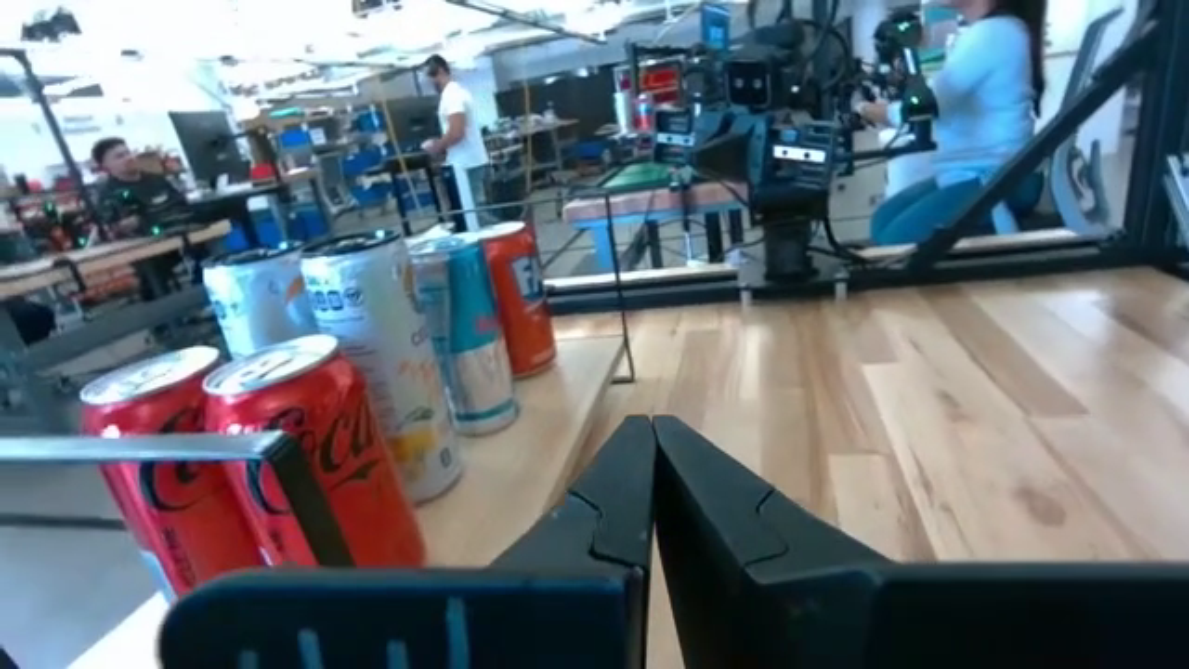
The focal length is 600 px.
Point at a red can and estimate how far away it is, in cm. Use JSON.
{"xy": [142, 400], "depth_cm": 24.6}
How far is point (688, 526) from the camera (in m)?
0.078
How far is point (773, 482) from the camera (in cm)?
39.7
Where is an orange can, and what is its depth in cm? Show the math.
Position in the image: (509, 244)
Edge pixels: (501, 223), (540, 368)
Size in pixels = √((540 − 501)² + (368 − 223)²) = 150 px
Actual size ≈ 12.4 cm
Depth = focal length × actual size / size in pixels = 600 × 12.4 / 150 = 49.6 cm
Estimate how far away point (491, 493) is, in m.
0.358
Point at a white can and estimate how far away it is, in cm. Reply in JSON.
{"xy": [357, 268], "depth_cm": 30.3}
